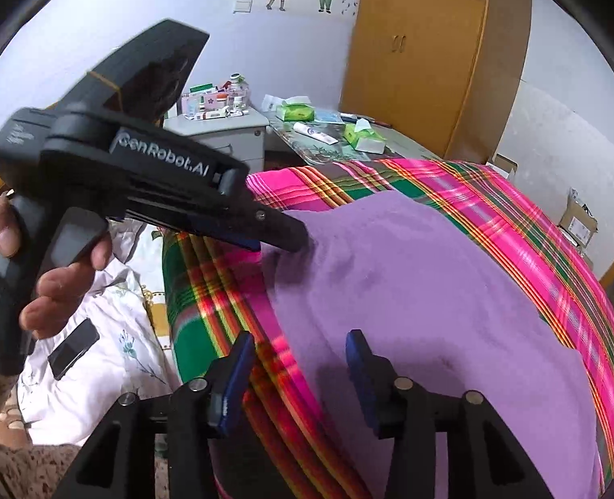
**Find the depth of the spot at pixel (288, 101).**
About 85.7cm.

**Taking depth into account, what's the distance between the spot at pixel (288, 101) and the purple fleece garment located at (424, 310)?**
About 96.4cm.

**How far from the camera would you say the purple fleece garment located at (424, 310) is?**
About 14.4cm.

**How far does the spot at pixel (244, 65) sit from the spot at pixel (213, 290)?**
About 135.2cm.

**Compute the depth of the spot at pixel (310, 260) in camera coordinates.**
About 15.6cm.

